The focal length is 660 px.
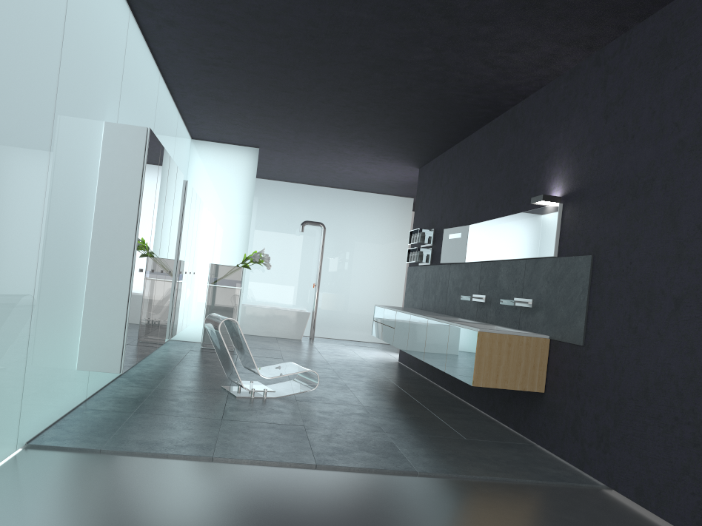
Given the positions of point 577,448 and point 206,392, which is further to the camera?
point 206,392

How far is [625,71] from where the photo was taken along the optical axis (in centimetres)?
566

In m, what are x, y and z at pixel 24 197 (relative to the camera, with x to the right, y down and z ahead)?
(-2.04, -0.41, 4.09)

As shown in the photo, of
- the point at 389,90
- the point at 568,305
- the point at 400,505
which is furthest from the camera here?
the point at 389,90

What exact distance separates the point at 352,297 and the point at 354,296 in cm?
7

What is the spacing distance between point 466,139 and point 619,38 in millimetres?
4235

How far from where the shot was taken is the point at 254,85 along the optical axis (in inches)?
334

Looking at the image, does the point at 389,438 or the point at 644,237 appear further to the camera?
the point at 389,438

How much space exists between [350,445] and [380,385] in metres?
3.80

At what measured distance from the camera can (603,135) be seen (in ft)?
19.3

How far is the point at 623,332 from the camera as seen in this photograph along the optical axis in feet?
17.1

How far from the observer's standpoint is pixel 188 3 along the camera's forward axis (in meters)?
6.09

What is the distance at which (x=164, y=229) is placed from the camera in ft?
24.3

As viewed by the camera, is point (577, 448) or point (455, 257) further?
point (455, 257)

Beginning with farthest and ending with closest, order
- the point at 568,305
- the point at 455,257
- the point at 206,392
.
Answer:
1. the point at 455,257
2. the point at 206,392
3. the point at 568,305

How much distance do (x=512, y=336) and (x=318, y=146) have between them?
21.3 ft

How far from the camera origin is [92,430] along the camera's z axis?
5.15 meters

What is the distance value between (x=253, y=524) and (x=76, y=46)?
359 centimetres

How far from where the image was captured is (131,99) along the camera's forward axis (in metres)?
6.83

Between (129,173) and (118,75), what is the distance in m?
1.04

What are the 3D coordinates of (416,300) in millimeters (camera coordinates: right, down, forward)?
(1179, 681, 11813)

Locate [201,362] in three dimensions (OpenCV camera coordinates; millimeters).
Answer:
(-2227, 1474, 9694)

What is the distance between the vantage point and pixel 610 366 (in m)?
5.32
